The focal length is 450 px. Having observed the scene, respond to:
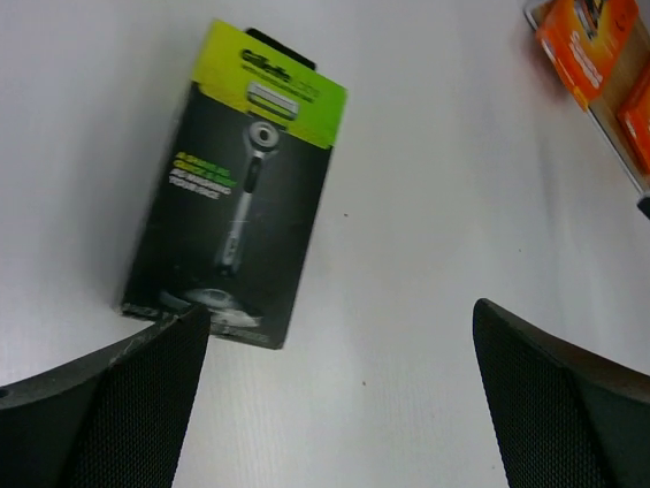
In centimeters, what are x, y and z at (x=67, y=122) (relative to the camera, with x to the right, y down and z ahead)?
(-15.6, -7.4, 27.8)

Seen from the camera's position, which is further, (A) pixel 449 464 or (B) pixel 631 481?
(A) pixel 449 464

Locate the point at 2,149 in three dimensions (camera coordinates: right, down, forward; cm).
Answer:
(-18.3, -5.4, 26.2)

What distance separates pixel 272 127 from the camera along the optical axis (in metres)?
0.28

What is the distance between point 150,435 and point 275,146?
0.685 feet

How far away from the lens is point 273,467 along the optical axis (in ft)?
1.06

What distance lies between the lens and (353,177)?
374 millimetres

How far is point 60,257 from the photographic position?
271 millimetres

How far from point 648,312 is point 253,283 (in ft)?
1.88

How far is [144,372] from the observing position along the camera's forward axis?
0.333 feet

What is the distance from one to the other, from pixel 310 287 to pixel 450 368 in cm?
16.3

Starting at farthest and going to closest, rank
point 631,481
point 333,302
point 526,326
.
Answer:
point 333,302, point 526,326, point 631,481

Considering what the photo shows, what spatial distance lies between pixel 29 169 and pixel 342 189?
8.33 inches

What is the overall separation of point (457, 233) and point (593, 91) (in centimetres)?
23.9

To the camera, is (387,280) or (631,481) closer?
(631,481)

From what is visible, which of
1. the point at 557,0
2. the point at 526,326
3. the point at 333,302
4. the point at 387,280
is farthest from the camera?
the point at 557,0

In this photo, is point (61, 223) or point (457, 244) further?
point (457, 244)

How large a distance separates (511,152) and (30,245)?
43.3 cm

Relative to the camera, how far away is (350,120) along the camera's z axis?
1.236 feet

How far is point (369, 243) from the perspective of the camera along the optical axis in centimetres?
37.6

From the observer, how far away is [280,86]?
29.0 cm

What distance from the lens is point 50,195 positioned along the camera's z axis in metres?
0.27

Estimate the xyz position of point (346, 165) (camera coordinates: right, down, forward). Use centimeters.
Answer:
(1.8, -6.5, 37.2)
